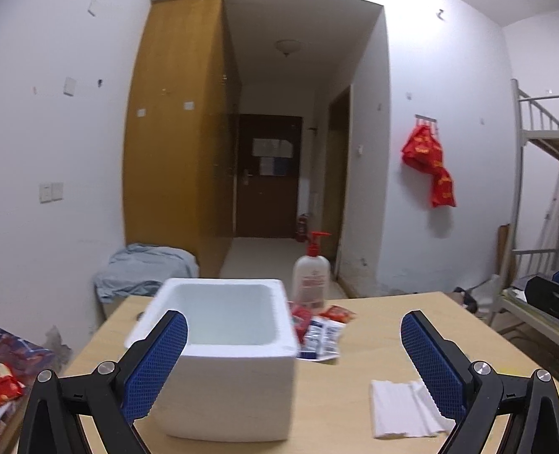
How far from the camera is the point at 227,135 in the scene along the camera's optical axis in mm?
2934

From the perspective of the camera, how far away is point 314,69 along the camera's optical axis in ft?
9.997

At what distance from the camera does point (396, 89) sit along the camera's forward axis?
153.0 centimetres

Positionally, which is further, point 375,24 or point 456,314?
point 375,24

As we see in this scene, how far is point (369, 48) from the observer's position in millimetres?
1767

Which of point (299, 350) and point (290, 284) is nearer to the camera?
point (299, 350)

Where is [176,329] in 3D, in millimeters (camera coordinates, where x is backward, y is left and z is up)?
(-96, 44, -42)

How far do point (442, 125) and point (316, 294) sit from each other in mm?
1815

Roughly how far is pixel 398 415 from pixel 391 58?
204.5cm

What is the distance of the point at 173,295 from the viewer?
34.2 centimetres

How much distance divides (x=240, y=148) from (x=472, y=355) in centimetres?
416.6

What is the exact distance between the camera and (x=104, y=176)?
136.0 centimetres

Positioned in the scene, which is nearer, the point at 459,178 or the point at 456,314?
the point at 456,314

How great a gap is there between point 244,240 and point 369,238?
2563 mm

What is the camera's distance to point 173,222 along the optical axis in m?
1.708

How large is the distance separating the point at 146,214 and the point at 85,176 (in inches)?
23.30

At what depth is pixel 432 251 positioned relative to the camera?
5.875ft

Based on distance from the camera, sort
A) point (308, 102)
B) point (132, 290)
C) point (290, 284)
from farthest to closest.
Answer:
point (308, 102)
point (290, 284)
point (132, 290)

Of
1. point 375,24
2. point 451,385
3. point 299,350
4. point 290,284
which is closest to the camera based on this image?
point 451,385

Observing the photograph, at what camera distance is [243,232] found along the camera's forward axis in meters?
4.351

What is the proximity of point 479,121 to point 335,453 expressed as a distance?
2.476 meters

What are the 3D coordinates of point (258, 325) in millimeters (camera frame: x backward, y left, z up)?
(-379, 33, -152)

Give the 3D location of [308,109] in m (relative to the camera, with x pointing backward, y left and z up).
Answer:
(-4.037, -0.464, 1.984)
